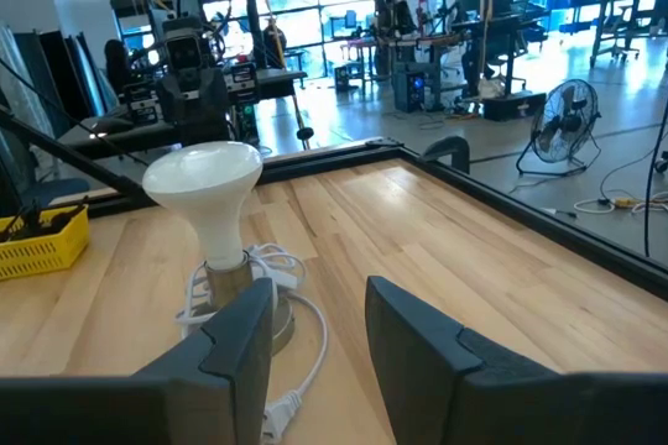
The plug at 280,409 — depth (cm)?
About 29.8 centimetres.
what correction lines the end effector up with the plug at 280,409? horizontal and vertical
(in cm)
Move the gripper 1.4 centimetres to the left and 17.8 centimetres down.
